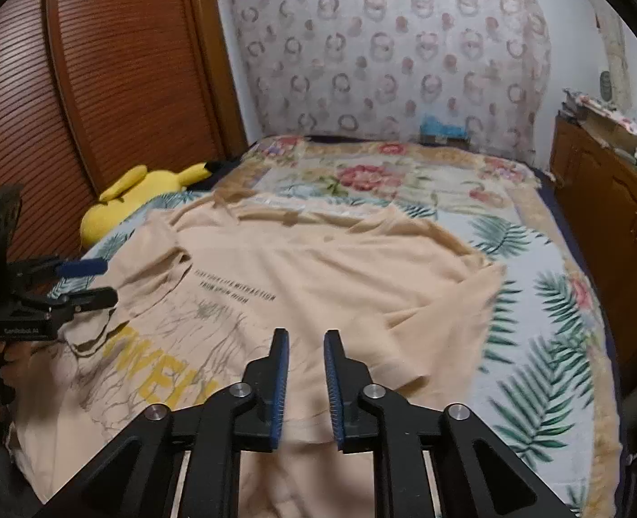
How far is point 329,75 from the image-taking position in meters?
1.692

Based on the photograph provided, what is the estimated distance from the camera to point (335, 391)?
80 millimetres

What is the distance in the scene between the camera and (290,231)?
0.316 metres

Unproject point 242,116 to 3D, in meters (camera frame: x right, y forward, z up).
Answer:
(-0.624, 2.064, 1.200)

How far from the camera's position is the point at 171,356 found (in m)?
0.200

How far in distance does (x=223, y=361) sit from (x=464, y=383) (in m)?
0.175

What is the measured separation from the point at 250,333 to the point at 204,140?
1.257m

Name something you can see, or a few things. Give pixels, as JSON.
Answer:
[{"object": "slatted wooden wardrobe", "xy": [87, 101]}]

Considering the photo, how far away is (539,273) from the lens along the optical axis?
218mm

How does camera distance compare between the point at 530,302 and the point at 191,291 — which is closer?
the point at 530,302

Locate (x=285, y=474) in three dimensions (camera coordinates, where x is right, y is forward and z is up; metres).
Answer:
(-0.018, 0.125, -0.125)

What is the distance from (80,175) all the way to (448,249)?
105.0 centimetres

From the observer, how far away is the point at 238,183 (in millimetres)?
1055

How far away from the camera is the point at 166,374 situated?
0.186 m

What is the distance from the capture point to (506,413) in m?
0.134

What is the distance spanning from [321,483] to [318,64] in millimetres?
2170

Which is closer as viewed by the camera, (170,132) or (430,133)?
(170,132)
